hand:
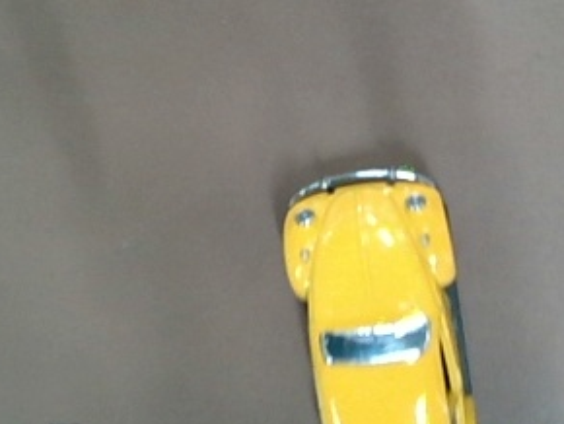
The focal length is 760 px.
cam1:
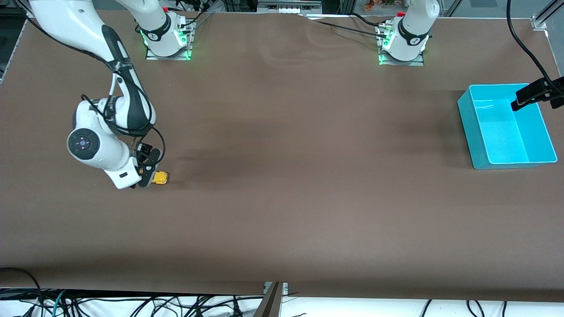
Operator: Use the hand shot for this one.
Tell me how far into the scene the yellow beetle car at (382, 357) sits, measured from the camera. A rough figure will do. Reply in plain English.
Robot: The yellow beetle car at (382, 357) has a depth from the camera of 200 mm.
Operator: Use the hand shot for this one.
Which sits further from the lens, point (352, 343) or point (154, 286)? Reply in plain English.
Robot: Comparing how far point (154, 286) and point (352, 343) are from the camera, the farther is point (154, 286).
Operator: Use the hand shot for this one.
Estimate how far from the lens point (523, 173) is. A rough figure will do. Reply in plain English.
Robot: Seen from the camera, point (523, 173) lies at a depth of 212 mm.
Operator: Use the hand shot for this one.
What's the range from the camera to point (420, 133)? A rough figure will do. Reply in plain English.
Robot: Point (420, 133) sits 214 mm from the camera.
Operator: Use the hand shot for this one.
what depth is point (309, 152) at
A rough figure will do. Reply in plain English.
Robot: By my estimate, point (309, 152) is 221 mm from the camera.
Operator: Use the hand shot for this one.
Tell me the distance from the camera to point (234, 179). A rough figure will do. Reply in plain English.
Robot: The camera is separated from point (234, 179) by 227 mm.
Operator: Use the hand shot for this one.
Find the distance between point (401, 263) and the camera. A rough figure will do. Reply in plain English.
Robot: The camera's distance to point (401, 263) comes out to 200 mm.
